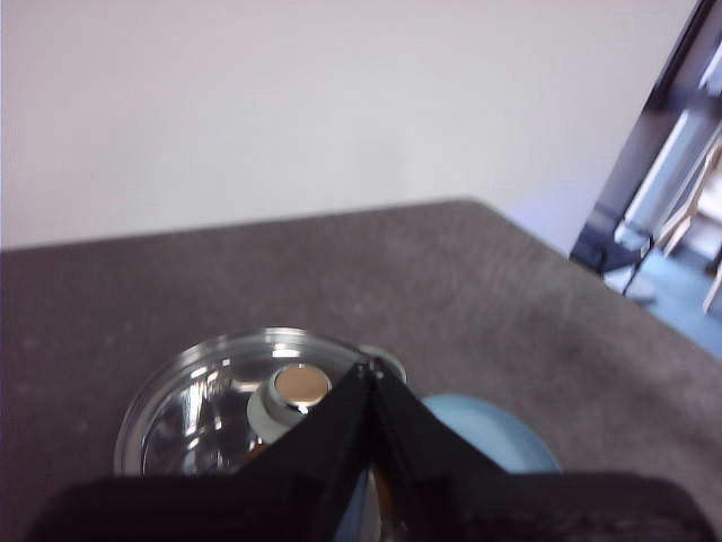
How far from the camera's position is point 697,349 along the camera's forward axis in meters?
0.906

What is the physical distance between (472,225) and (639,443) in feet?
1.877

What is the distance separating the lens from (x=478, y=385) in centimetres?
69.8

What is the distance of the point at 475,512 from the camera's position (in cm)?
5.2

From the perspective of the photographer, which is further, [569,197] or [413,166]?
[569,197]

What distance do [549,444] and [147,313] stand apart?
53.6 centimetres

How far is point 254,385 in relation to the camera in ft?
1.477

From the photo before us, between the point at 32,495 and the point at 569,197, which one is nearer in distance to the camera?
the point at 32,495

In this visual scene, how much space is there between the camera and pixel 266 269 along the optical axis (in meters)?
0.803

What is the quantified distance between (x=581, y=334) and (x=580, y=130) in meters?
0.773

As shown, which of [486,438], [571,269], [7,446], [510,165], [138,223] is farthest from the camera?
[510,165]

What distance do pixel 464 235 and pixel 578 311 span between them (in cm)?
27.4

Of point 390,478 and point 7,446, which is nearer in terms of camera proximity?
point 390,478

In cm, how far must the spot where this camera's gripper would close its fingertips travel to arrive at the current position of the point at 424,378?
56.9

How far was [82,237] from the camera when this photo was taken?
77.0cm

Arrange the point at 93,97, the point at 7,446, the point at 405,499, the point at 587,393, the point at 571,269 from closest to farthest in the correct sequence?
the point at 405,499, the point at 7,446, the point at 93,97, the point at 587,393, the point at 571,269

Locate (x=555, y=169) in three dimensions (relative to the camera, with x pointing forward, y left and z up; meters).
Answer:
(1.460, -0.529, 0.289)

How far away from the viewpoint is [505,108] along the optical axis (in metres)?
1.177

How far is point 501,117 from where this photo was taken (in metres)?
1.187

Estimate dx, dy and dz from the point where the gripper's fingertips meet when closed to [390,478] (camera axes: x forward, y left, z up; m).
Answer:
(-0.041, -0.004, -0.010)

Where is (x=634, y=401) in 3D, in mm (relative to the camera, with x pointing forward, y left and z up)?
(745, -383, -188)

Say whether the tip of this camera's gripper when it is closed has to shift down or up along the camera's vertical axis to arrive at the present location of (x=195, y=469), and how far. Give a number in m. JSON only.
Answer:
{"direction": "down", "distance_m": 0.126}

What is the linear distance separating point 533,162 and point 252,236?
2.753ft

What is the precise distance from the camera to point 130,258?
0.749 metres

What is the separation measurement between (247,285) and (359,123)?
39.0cm

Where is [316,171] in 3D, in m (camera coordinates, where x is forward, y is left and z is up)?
(0.958, 0.099, 0.189)

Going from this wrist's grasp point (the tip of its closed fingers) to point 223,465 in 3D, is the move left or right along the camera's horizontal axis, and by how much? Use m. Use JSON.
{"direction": "left", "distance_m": 0.115}
